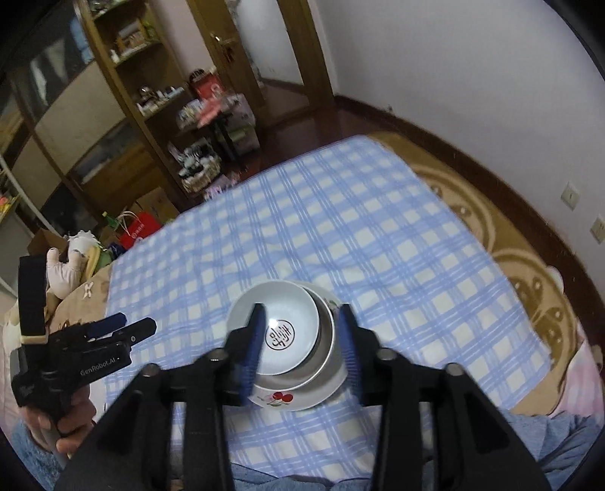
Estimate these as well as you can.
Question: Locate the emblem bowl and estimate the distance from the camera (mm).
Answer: column 291, row 313, 301 mm

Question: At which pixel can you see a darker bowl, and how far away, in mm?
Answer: column 327, row 340, 264 mm

